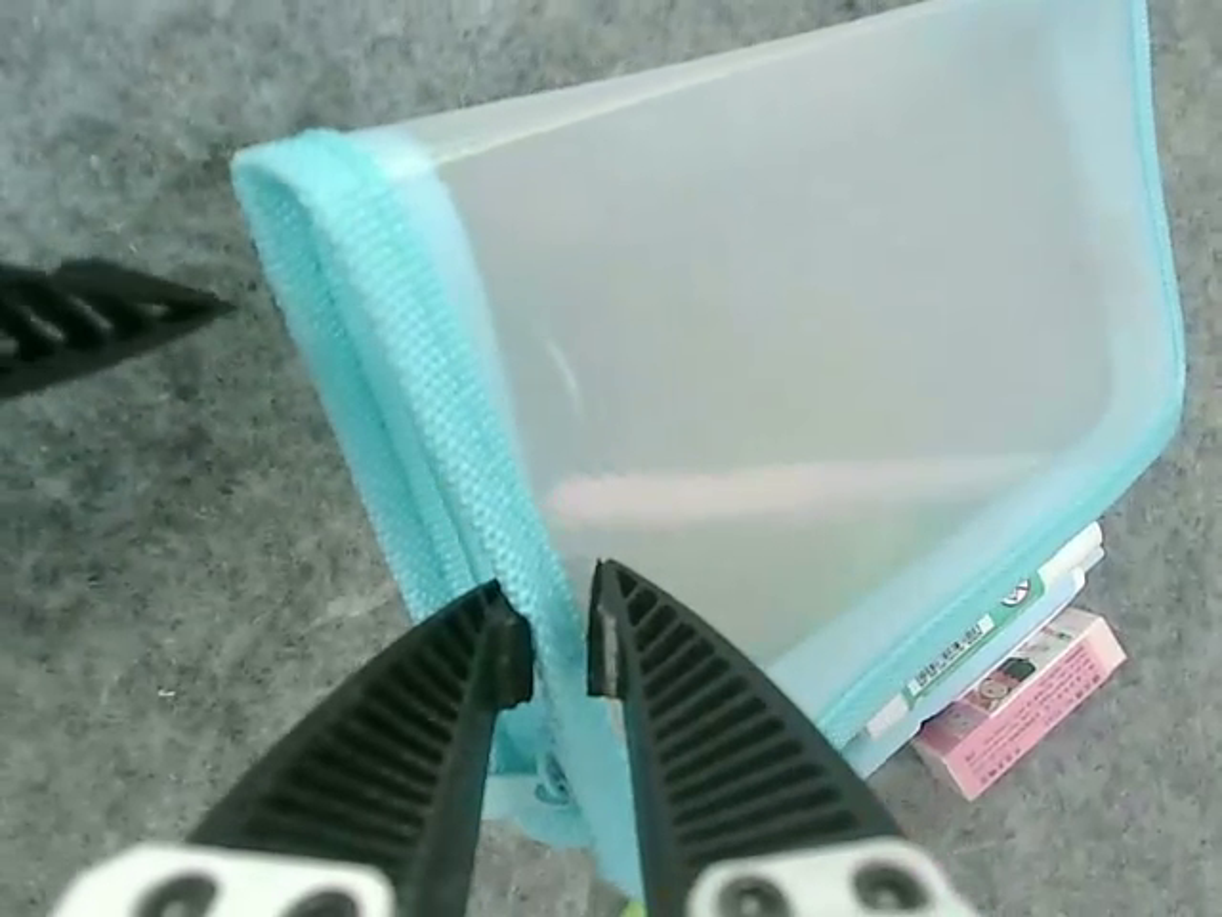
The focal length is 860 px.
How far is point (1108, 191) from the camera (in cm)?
23.4
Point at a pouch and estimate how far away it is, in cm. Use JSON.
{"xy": [802, 363], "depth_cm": 19.6}
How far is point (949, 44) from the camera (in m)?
0.207
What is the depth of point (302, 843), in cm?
7.7
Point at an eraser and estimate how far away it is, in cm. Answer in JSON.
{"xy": [1022, 707], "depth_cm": 22.6}
